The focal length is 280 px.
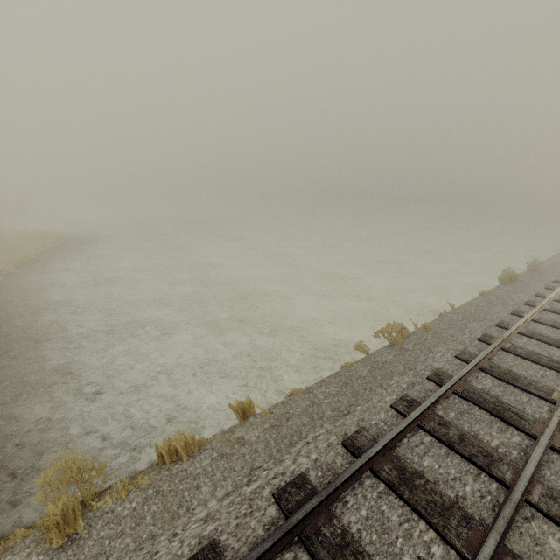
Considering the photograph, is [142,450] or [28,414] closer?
[142,450]

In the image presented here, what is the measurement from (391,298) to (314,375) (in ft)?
24.7

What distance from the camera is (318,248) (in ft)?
74.2

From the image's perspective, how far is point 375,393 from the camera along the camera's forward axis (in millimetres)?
5941

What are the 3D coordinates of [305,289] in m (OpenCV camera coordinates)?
(1.31, 0.47, 14.17)

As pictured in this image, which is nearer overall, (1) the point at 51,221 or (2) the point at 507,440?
(2) the point at 507,440

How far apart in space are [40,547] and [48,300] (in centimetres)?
1042

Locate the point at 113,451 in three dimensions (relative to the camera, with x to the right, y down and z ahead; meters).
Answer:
(-3.20, 3.29, 5.38)

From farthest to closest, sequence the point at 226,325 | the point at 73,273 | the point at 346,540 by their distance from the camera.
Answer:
the point at 73,273
the point at 226,325
the point at 346,540

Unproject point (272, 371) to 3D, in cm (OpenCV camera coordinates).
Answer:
(-21, 260, 797)

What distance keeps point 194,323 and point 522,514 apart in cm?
924

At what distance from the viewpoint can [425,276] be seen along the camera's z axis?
56.0 feet

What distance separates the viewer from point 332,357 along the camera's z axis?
28.8 ft

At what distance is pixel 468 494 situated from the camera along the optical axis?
3994mm

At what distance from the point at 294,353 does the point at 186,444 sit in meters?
4.56

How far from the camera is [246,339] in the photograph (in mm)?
9430

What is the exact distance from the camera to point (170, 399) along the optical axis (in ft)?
22.0

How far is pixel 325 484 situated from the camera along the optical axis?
13.4 feet

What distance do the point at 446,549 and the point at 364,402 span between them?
94.9 inches

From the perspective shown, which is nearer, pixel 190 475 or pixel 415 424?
pixel 190 475

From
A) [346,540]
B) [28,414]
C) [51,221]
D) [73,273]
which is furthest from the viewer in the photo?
[51,221]
